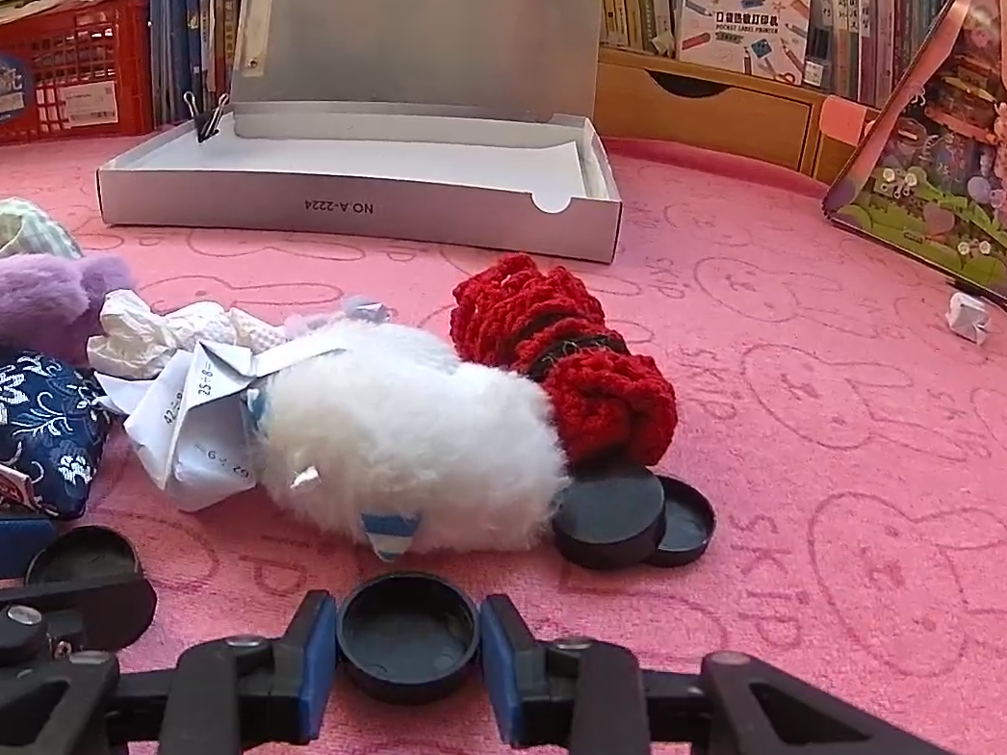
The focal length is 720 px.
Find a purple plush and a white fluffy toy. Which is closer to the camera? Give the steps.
Purple plush: pixel (17, 300), depth ~ 20.9 cm
White fluffy toy: pixel (392, 444), depth ~ 17.2 cm
Depths: 17.2 < 20.9
Closer: white fluffy toy
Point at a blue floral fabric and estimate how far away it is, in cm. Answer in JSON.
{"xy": [7, 430], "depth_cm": 18.6}
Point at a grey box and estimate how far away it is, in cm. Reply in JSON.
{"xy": [413, 57], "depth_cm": 54.3}
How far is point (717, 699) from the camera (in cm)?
8.0
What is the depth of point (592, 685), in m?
0.09
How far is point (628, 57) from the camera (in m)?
0.53
